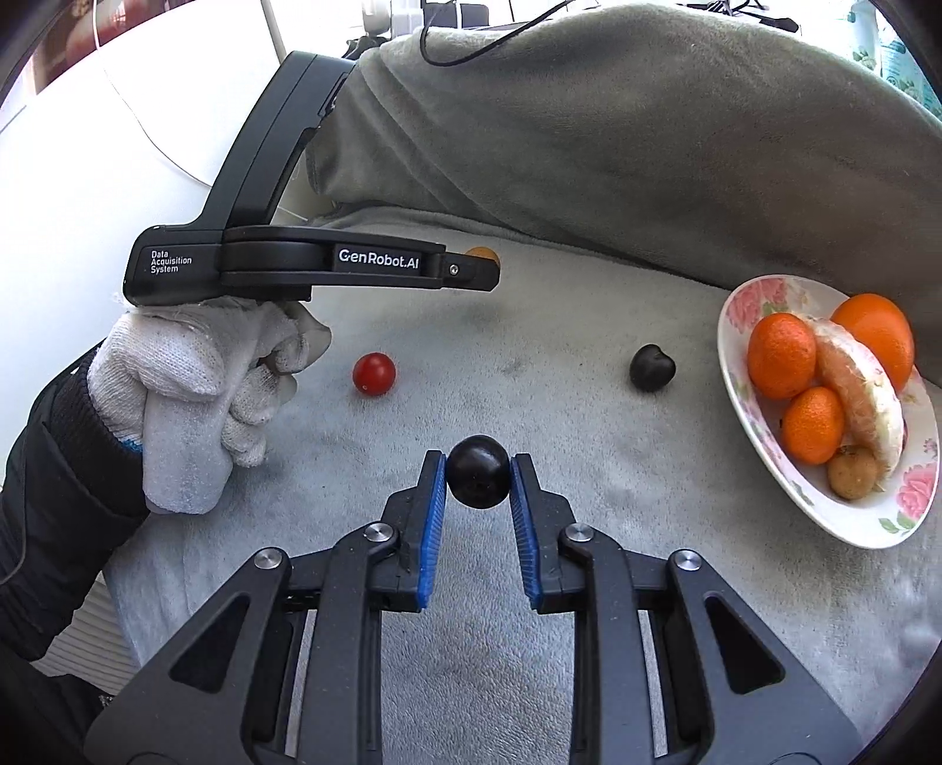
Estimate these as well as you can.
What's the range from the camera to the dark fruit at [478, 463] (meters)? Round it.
0.11 m.

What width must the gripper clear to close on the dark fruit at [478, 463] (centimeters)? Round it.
2 cm.

